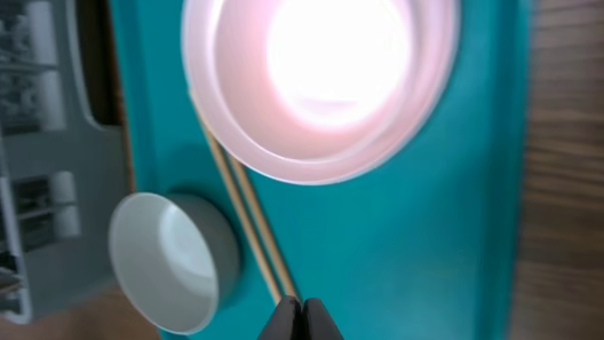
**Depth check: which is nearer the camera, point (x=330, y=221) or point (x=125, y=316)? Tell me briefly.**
I'd say point (x=330, y=221).

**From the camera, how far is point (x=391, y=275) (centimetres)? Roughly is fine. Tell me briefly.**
About 26 cm.

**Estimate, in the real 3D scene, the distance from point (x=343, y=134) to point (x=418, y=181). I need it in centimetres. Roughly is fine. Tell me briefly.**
About 6 cm, straight-line.

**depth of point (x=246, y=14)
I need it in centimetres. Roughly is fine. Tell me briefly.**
Maybe 25 cm.

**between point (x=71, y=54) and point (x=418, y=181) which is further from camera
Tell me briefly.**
point (x=71, y=54)

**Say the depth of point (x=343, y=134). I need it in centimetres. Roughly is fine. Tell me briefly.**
It's 24 cm away.

